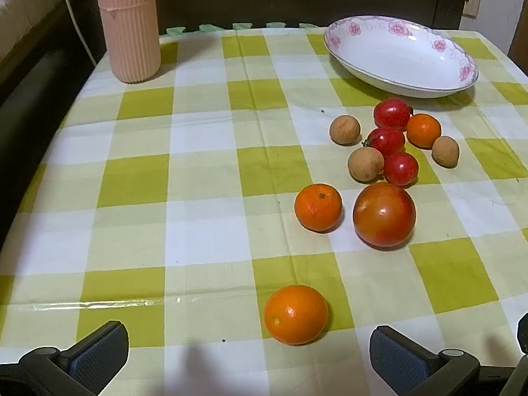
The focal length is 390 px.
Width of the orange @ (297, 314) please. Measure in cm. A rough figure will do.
4 cm
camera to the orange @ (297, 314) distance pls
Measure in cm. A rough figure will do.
20 cm
